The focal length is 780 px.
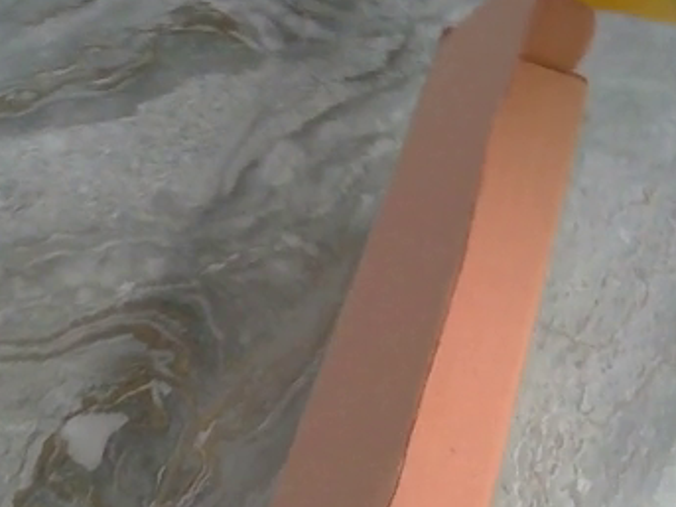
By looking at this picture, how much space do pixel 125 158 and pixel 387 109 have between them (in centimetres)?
11.3

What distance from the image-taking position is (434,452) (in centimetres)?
15.3

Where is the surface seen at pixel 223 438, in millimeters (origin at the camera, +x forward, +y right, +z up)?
(254, -38, -62)

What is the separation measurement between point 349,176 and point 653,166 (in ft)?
0.425

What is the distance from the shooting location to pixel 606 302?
0.991ft

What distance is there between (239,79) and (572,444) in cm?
20.1

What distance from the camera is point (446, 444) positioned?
0.154m

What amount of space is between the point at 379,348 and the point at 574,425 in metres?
0.141

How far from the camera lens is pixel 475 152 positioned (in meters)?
0.168

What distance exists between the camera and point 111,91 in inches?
12.95

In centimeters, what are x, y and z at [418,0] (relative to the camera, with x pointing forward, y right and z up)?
(38.1, 3.7, 11.8)

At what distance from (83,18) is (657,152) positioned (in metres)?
0.258

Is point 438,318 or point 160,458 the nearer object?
point 438,318

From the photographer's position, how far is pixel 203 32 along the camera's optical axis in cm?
35.4

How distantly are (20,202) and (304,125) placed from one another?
120 mm

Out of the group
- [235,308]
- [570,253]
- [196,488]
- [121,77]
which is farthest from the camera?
[121,77]

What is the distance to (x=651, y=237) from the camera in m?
0.321

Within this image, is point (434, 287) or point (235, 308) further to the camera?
point (235, 308)

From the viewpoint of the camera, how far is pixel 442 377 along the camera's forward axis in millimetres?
158

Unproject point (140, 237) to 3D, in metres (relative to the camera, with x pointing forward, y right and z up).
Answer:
(0.292, -0.075, 0.006)

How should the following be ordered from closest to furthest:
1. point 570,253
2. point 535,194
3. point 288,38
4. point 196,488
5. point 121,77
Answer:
point 535,194 < point 196,488 < point 570,253 < point 121,77 < point 288,38

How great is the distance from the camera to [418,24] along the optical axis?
37.3cm

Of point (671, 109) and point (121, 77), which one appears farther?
point (671, 109)
